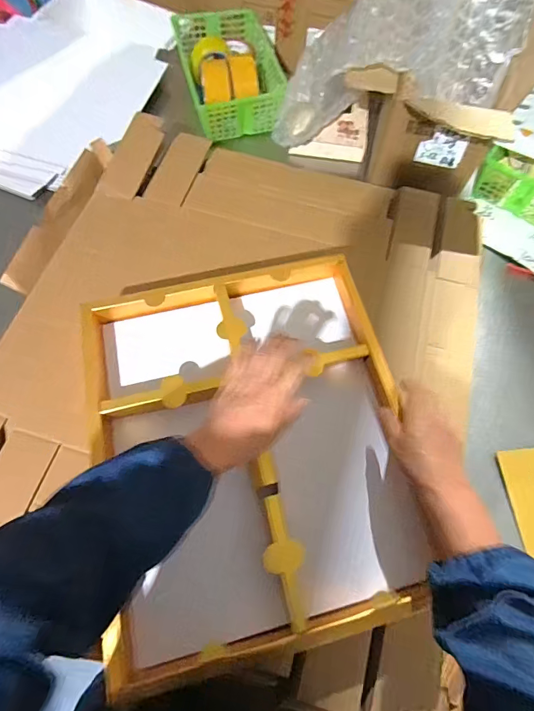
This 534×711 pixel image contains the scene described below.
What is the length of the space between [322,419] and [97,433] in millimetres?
281

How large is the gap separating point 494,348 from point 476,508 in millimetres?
448

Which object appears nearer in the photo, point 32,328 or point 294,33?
point 32,328

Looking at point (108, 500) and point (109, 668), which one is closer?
point (108, 500)

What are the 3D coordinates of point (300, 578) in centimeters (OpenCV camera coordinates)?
(3.9, 25.4, 44.0)

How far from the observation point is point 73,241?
2.110 feet

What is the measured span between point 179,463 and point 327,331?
305 mm

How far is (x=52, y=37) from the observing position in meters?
1.070

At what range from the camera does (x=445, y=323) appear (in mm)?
624

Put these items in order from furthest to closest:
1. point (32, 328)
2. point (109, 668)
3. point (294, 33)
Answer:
point (294, 33) → point (32, 328) → point (109, 668)

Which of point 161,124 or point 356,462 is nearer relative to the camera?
point 356,462

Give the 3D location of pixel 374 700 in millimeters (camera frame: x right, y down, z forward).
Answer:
(125, 400, 448)

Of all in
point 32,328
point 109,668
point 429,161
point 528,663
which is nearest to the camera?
point 528,663

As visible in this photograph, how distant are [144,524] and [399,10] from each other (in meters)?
0.856

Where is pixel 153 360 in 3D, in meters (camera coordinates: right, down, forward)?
(-0.162, 0.007, 0.552)

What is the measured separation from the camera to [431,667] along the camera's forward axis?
1.481 ft

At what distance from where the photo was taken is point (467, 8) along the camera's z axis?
29.19 inches

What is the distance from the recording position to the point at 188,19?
92.7 cm

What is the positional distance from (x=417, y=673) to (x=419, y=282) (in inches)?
21.54

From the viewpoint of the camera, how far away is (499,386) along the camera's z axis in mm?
695

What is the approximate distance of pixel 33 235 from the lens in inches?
28.98

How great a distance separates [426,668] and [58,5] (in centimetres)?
177.8

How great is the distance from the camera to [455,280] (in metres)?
0.650
